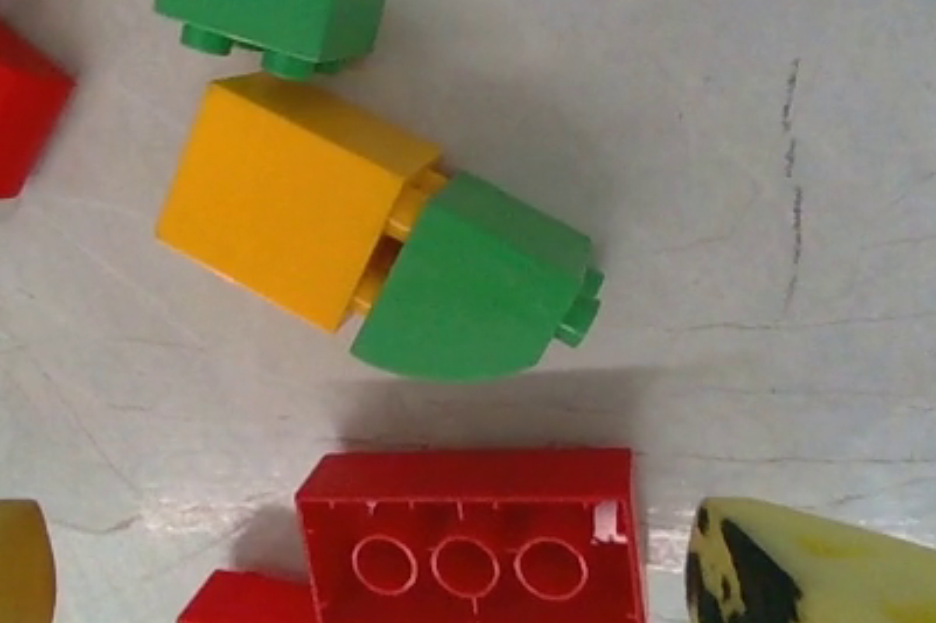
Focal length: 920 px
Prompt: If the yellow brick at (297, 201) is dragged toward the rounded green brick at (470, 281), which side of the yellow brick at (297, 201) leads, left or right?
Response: right

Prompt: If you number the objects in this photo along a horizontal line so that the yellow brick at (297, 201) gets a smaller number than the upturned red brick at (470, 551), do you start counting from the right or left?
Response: left

